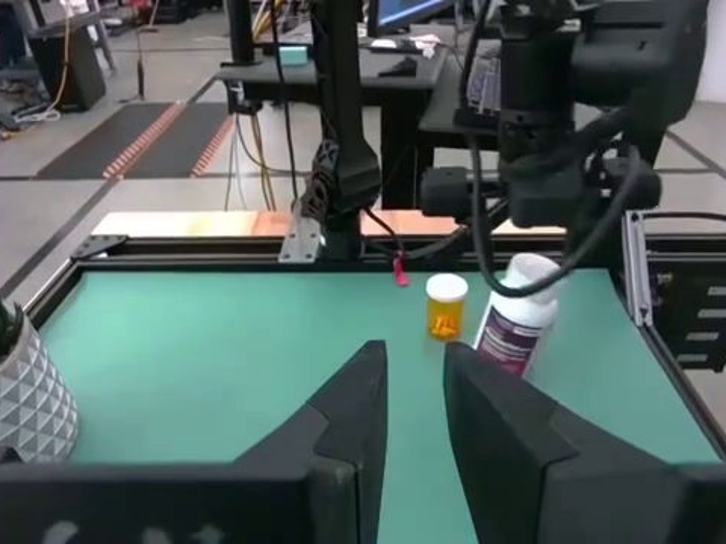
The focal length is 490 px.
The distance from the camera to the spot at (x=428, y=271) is 66.5 centimeters.
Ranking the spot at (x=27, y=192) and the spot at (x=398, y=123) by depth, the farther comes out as the spot at (x=27, y=192).
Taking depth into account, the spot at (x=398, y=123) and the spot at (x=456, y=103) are 14.1 centimeters apart.
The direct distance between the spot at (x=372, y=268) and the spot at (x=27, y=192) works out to 285.1 centimeters.
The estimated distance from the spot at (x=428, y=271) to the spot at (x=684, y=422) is 33.4 centimeters.
